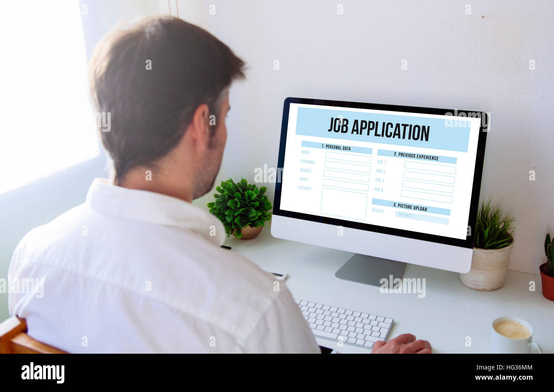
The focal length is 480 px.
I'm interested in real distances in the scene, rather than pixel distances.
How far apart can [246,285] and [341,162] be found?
67 centimetres

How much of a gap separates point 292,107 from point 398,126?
0.30 metres

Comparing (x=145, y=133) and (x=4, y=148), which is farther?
(x=4, y=148)

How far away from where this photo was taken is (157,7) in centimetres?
159

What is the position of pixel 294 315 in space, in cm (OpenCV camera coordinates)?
(3, 18, 72)

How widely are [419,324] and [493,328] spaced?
0.18 metres

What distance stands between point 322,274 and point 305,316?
22 cm

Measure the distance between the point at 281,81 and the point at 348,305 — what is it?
29.0 inches

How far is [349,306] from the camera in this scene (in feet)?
3.90

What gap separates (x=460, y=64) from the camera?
126cm

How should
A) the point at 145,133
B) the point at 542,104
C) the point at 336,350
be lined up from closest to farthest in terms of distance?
the point at 145,133
the point at 336,350
the point at 542,104

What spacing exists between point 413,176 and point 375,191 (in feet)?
0.34

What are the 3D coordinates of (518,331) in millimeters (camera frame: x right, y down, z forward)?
(491, 276, 969)

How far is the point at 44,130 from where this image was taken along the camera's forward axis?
1.24m

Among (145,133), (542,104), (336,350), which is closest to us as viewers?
(145,133)

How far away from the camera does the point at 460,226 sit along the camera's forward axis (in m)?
1.17

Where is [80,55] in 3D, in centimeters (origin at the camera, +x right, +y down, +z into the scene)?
(-54, -39, 132)

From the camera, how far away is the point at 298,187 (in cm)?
134

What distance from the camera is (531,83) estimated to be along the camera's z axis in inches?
47.1

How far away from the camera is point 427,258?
1215mm

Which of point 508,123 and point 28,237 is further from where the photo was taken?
point 508,123

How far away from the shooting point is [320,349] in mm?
1031
